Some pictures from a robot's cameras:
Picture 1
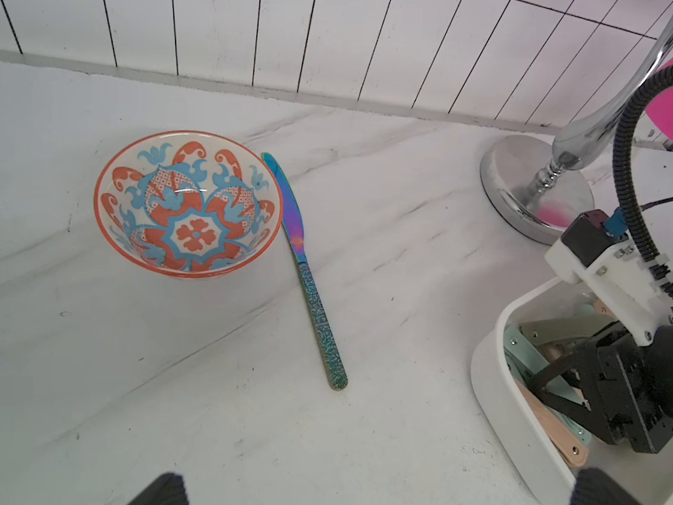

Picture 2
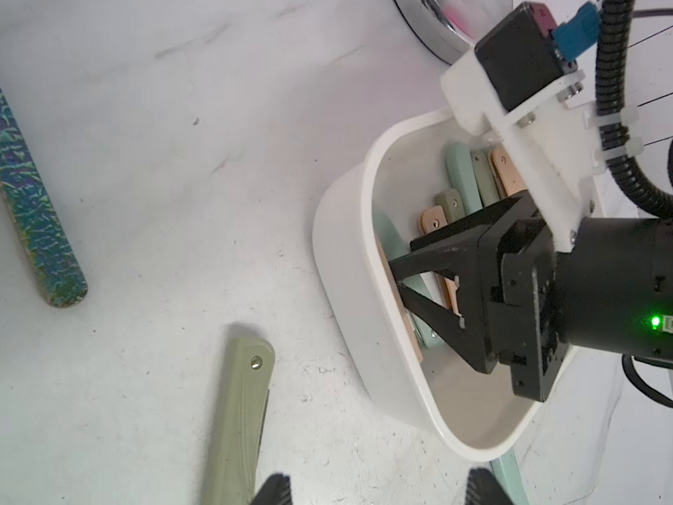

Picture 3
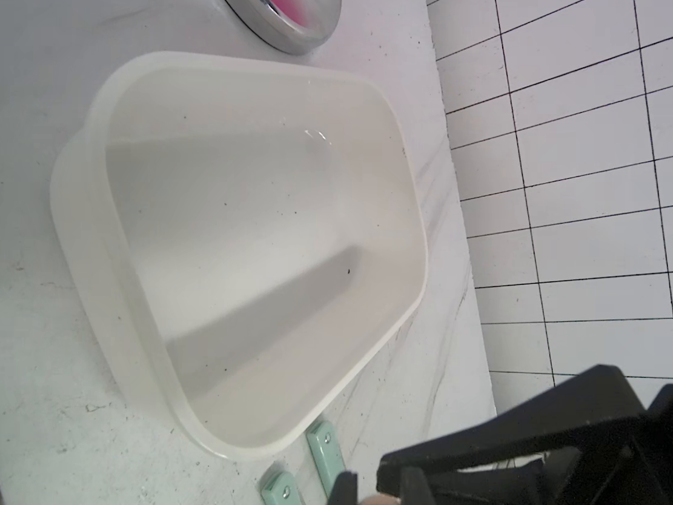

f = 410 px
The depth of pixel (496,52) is 604mm.
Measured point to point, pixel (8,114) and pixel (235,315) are 139mm apart.
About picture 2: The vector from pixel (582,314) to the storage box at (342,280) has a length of 107mm.
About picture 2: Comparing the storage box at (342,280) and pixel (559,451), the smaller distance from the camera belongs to the storage box at (342,280).
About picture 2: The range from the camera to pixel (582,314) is 170mm.
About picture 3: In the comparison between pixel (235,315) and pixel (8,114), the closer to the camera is pixel (8,114).
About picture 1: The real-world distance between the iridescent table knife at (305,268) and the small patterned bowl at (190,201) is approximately 107mm.
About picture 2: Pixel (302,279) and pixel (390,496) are 130mm apart.
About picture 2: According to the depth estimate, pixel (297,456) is 207mm from the camera.
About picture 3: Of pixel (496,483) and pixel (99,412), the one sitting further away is pixel (99,412).
